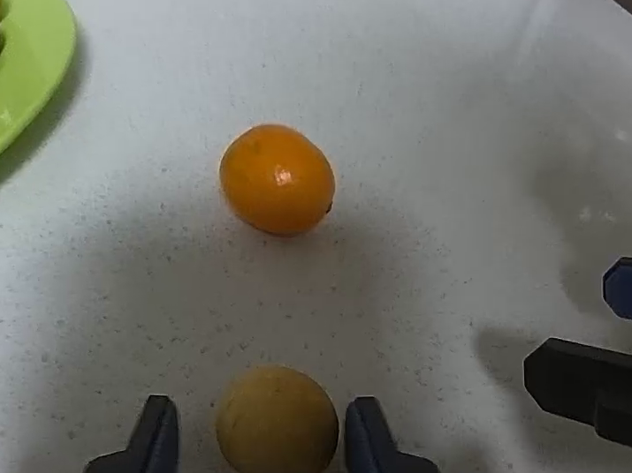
The real width of the orange seen at (278, 182) is roughly 0.034 metres.
A string stretched from the yellow fruit seen at (274, 421) to the orange seen at (278, 182) would measure 0.070 metres.
Of the two, the orange seen at (278, 182) and the yellow fruit seen at (274, 421), the farther is the orange.
